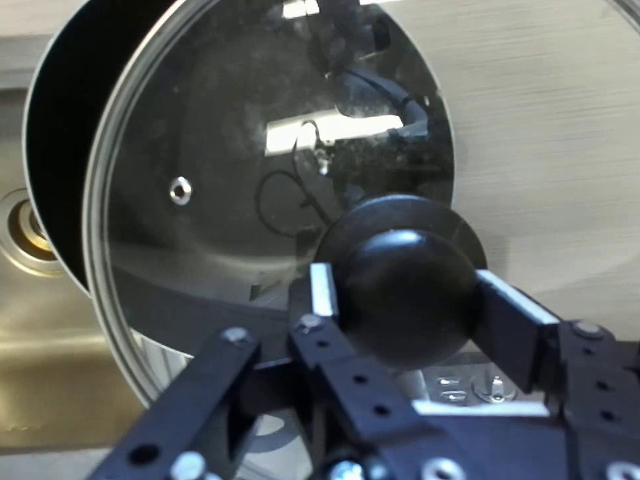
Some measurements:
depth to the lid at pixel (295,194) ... 7.8in
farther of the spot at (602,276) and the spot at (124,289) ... the spot at (602,276)
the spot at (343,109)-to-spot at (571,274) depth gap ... 8.8in
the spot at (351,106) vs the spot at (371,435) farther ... the spot at (351,106)
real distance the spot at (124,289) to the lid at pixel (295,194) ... 3.3in
